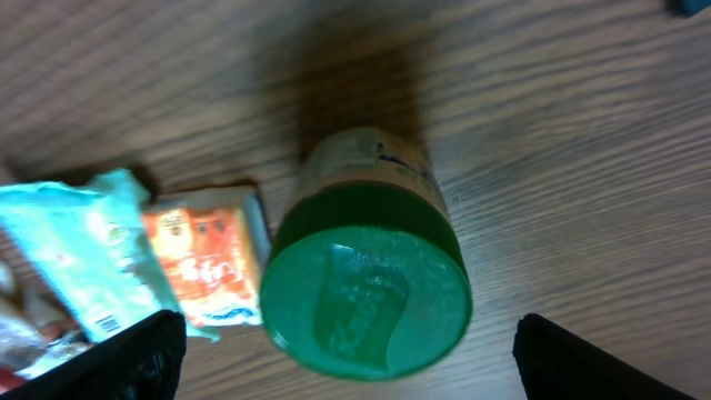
Operator: If things can only be pushed rightward in the camera's view, which of the green lid or the teal packet near [74, 229] should be pushed to widen the gap between them?
1. the teal packet
2. the green lid
Robot: 2
Operator: Which side of the green lid, right or left from the camera's view, can a gripper come in from sideways with no risk of bumping the teal packet near [74, 229]?
1. right
2. left
Robot: 1
Operator: In a depth map from this camera where larger values mean farther, would the teal packet near [74, 229] have a larger value than the green lid?
1. yes
2. no
Robot: 1
